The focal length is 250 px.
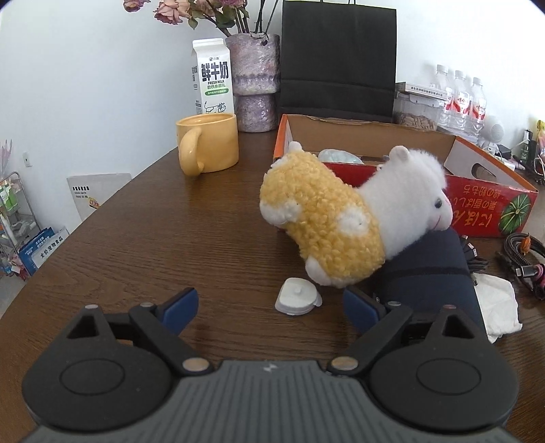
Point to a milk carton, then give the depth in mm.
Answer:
(213, 78), 456 mm

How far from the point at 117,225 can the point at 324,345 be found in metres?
0.252

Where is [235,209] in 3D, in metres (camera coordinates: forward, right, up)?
(0.279, -0.040, 0.020)

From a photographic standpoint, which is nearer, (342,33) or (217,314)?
(217,314)

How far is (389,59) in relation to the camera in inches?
16.29

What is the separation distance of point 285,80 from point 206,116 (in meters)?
0.216

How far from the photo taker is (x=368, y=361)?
0.196 feet

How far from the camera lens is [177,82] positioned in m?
0.616

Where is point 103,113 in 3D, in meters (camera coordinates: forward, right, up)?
(0.689, -0.593, 0.405)

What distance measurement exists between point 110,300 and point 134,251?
0.062 m

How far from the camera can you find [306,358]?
0.444ft

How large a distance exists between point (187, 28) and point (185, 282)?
2.305 ft

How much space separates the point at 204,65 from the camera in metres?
0.433

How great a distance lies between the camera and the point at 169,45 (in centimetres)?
55.0

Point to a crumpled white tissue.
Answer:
(497, 303)

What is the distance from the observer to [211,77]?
0.453 metres

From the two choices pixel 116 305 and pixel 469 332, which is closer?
pixel 469 332

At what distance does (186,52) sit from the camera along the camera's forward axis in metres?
0.563

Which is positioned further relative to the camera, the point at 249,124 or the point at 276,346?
the point at 249,124

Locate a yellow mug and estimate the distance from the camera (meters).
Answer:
[211, 143], 0.343 meters

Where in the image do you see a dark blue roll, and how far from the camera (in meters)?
[432,272], 0.137 meters

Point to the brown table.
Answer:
[153, 238]

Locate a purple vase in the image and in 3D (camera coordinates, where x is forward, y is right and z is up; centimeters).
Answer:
[253, 81], at (49.1, -3.8, 31.8)
